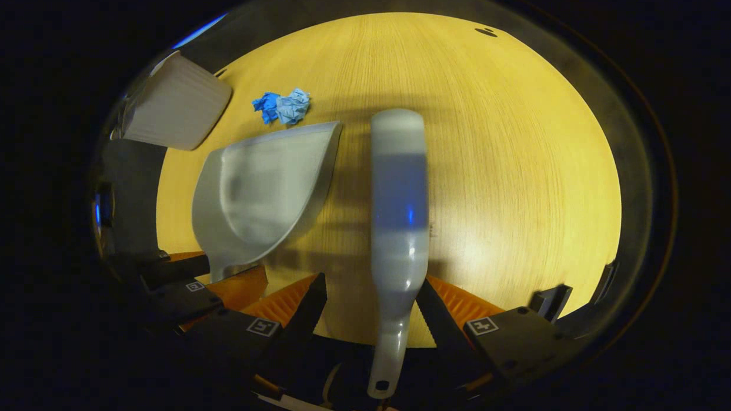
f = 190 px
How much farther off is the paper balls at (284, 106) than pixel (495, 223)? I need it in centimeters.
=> 2.8 centimeters
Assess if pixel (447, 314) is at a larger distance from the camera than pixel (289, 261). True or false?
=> false
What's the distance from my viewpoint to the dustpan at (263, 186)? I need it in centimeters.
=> 20.0 centimeters
